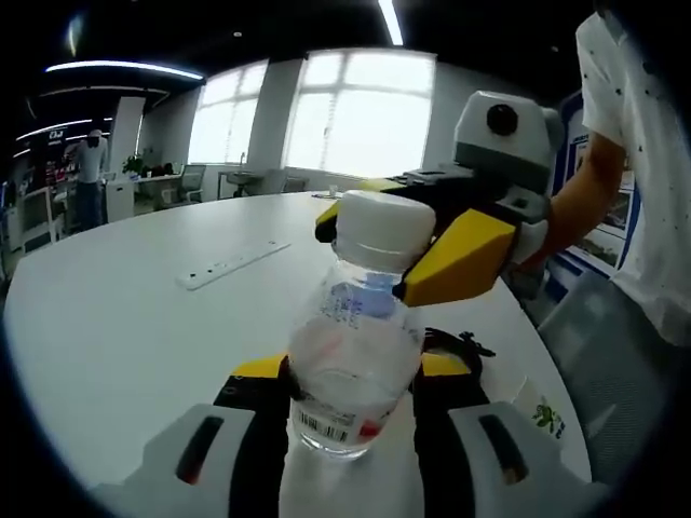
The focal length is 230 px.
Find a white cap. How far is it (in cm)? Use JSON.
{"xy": [383, 225], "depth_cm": 6.3}
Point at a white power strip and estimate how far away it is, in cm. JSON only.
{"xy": [232, 264], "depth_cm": 38.2}
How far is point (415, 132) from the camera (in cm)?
221.3
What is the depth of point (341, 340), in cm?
7.1
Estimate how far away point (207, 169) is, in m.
3.09
